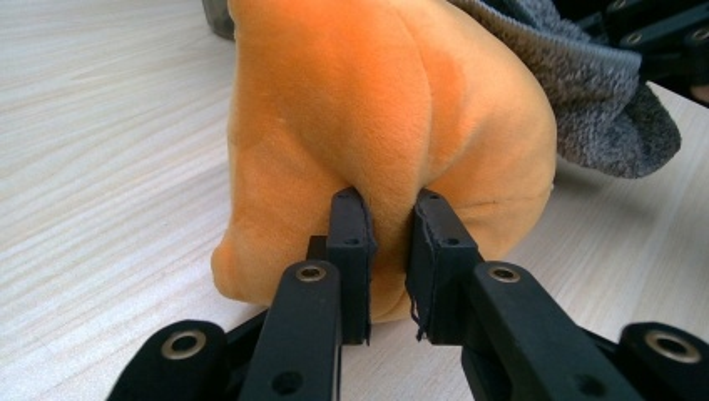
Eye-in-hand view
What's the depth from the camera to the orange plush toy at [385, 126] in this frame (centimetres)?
9.0 centimetres

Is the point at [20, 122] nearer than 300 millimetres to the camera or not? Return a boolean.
True

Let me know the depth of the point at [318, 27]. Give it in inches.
4.1 inches

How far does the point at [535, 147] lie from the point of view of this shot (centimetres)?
12.0 centimetres

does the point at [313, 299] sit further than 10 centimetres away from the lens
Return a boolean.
False

